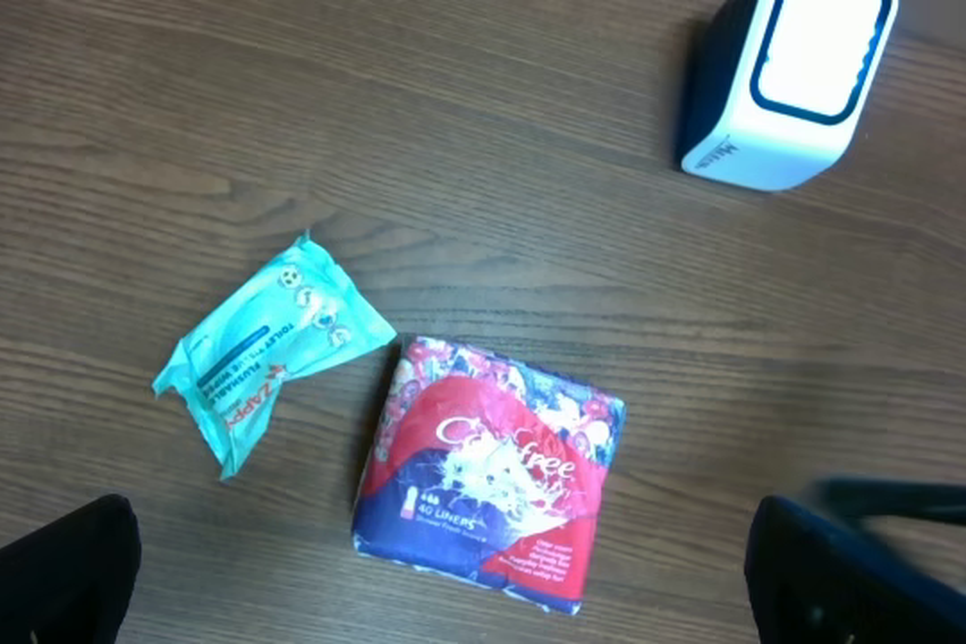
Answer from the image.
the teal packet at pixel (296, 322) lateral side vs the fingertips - Left
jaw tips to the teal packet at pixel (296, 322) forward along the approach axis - 0.224 m
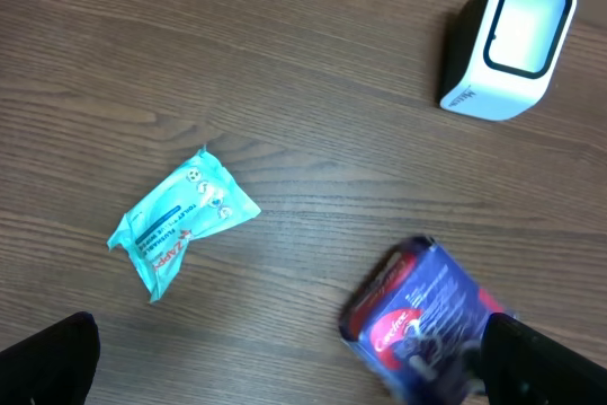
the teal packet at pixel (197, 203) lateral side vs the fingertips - Left
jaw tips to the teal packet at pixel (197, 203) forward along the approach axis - 0.224 m
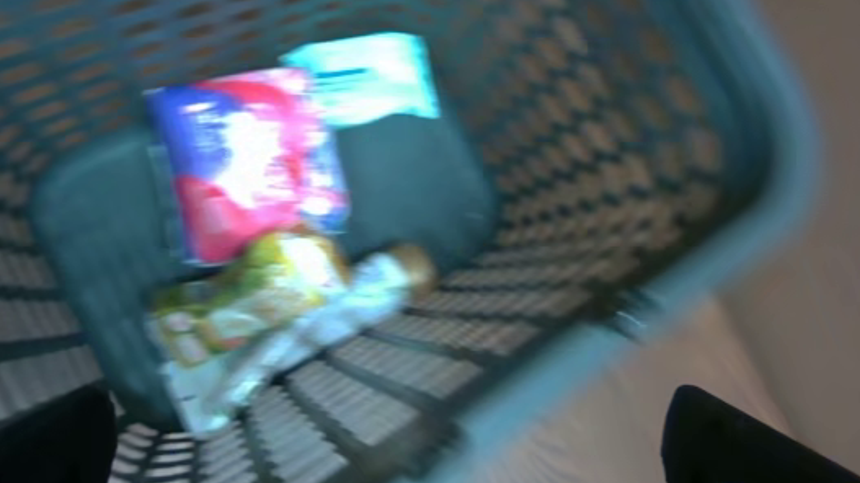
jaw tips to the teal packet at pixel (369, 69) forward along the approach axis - 0.401 m
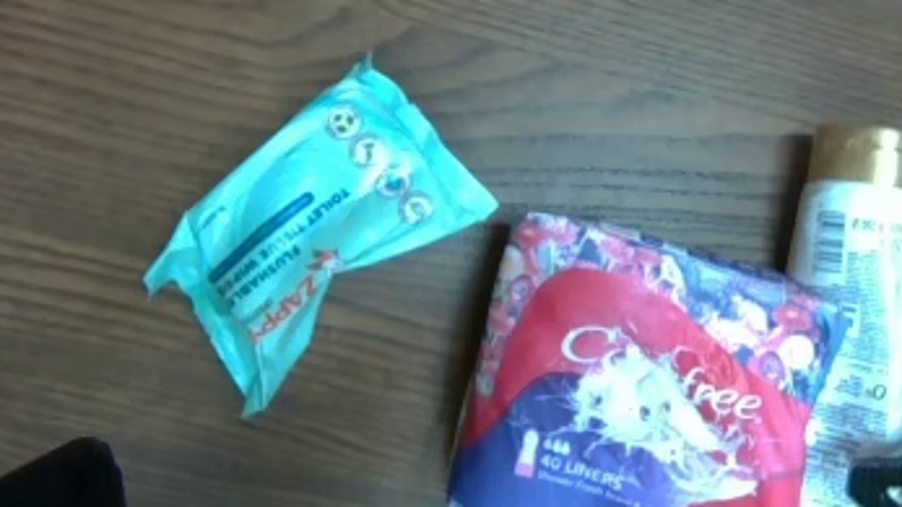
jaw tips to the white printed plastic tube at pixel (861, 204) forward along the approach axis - 0.232 m
